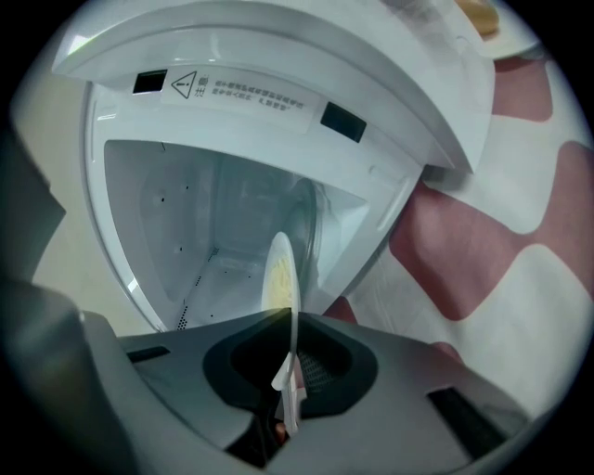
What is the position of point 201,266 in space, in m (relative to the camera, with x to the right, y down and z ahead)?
(-0.236, 0.076, 0.307)

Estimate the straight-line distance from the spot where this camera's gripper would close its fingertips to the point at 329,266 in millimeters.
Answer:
46

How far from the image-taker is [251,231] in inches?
14.11

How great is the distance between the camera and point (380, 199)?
83 mm

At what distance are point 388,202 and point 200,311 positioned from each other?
34.0 cm

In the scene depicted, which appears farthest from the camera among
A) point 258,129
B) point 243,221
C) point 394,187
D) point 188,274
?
point 243,221

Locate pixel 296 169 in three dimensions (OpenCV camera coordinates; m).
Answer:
(0.000, -0.033, 0.066)

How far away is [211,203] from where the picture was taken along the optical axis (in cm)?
29.6

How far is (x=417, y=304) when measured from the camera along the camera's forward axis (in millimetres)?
72

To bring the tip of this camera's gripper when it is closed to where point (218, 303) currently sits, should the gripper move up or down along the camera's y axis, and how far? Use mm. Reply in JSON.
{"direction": "down", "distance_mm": 96}

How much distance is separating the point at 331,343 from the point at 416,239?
9.2 centimetres

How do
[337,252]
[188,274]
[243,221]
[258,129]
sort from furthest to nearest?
1. [243,221]
2. [188,274]
3. [337,252]
4. [258,129]

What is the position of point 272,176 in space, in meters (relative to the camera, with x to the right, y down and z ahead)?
(-0.052, -0.129, 0.287)

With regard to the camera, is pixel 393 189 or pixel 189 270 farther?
pixel 189 270

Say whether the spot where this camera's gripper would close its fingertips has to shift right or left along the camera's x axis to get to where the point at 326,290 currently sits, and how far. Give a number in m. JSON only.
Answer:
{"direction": "right", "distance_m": 0.036}

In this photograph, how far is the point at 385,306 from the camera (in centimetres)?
9.5

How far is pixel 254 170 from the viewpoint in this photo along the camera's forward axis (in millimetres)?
276

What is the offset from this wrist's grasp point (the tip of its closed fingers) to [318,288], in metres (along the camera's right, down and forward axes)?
(0.029, -0.003, 0.021)

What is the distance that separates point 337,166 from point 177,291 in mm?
316

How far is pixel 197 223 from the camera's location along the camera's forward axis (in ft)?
0.89

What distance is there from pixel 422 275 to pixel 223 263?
40.6 cm

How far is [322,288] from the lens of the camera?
4.97 inches

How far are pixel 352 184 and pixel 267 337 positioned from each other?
10.4cm

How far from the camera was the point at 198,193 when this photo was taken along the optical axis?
23.9 centimetres

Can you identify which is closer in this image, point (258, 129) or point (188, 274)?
point (258, 129)

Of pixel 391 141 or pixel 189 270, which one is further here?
pixel 189 270

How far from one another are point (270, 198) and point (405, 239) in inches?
11.00
